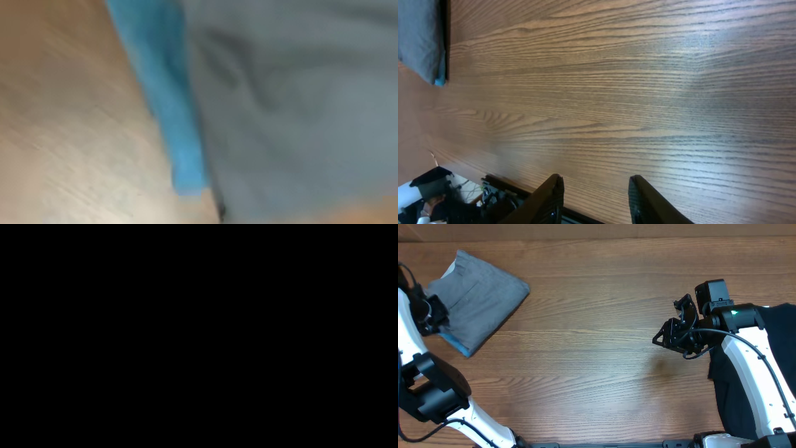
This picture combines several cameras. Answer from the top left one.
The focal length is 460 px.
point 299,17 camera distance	22 cm
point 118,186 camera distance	25 cm
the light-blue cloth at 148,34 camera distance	22 cm
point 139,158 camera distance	25 cm
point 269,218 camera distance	26 cm
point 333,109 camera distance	23 cm
